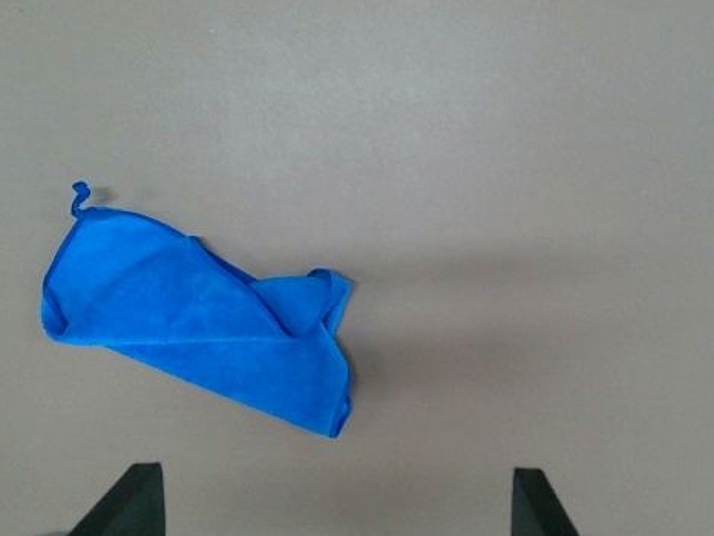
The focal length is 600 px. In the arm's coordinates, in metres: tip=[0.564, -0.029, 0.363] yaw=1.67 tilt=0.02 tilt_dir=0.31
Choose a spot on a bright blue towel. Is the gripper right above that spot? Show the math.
Bright blue towel: pixel (135, 288)
Where the gripper would land: (364, 275)
Error right in the picture ≈ -0.201 m
Error up in the picture ≈ -0.008 m
Picture right, in the arm's axes = (cos(yaw), sin(yaw)) = (cos(1.67), sin(1.67)) = (-0.099, 0.995)
Picture up, in the arm's axes = (-sin(yaw), cos(yaw)) = (-0.995, -0.099)
Move = error right * picture right + error up * picture up = -0.201 * (-0.099, 0.995) + (-0.008) * (-0.995, -0.099) = (0.028, -0.199) m
Goal = tip + move = (0.564, -0.029) + (0.028, -0.199) = (0.592, -0.228) m
Distance to move = sqrt(0.028^2 + (-0.199)^2) = 0.201 m
Lined up (within 0.02 m)? 0.201 >= 0.02, so no
